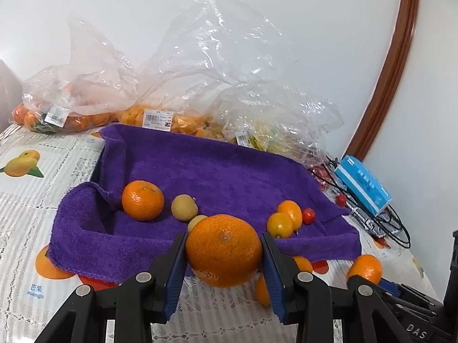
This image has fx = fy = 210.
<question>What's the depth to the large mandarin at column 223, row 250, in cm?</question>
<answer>9.5 cm.</answer>
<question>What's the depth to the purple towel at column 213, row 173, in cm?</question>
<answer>31.6 cm.</answer>
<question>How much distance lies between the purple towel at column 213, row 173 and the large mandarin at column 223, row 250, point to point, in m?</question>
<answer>0.226 m.</answer>
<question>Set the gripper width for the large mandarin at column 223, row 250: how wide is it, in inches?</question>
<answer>1.5 in.</answer>
